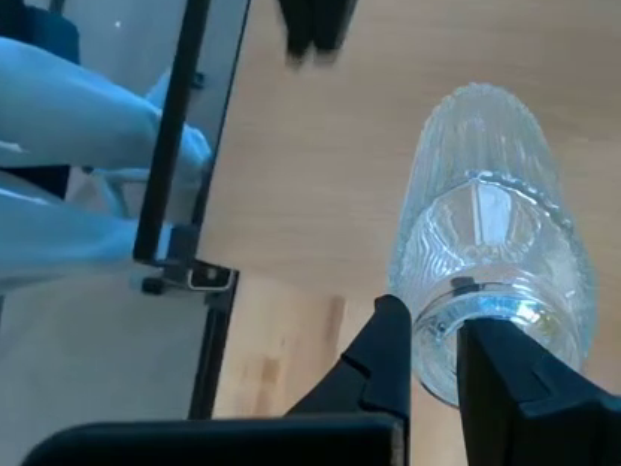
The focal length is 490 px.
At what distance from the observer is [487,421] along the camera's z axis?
2.88 inches

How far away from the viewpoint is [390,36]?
203 mm

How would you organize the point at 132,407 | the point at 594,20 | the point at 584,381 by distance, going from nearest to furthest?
the point at 584,381 < the point at 594,20 < the point at 132,407

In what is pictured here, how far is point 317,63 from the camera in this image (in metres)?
0.22

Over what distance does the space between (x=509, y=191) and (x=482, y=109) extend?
38mm

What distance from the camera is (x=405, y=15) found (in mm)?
201

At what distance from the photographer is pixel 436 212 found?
11.6 cm

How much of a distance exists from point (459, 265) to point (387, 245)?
9.4cm

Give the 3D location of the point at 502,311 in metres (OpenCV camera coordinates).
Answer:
(0.038, 0.015, 0.091)

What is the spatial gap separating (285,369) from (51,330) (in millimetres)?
1618

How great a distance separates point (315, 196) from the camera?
213mm

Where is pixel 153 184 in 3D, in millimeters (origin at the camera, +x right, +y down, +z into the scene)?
(-62, -20, 207)

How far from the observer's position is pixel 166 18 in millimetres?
1579

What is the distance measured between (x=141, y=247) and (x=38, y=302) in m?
1.80

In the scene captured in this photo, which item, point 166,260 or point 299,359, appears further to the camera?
point 299,359

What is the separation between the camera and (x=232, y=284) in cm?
39.8

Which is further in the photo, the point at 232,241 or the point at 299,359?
the point at 299,359

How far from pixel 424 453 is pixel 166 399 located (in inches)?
51.81

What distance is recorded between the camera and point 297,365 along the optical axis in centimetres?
37.0

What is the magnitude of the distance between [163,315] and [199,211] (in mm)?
1365

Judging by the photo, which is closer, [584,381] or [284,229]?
[584,381]

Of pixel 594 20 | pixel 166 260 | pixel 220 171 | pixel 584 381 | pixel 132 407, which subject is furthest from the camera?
pixel 132 407

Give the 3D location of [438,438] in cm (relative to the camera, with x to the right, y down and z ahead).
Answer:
(8.6, 13.9, 31.7)
